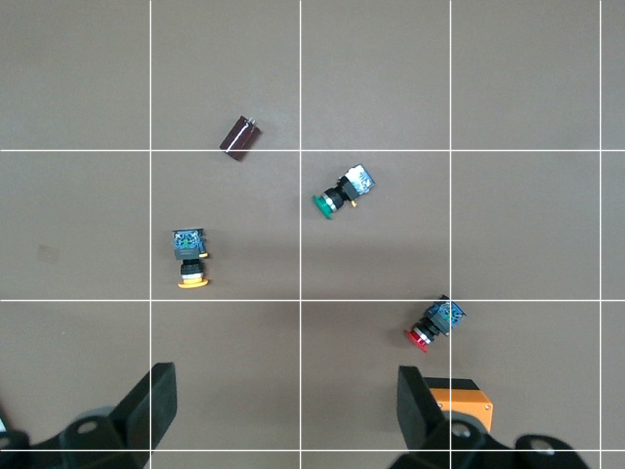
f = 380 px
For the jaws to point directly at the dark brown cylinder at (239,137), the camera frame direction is up.
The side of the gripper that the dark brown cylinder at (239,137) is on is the left.
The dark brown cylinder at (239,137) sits 48.2 cm from the camera.
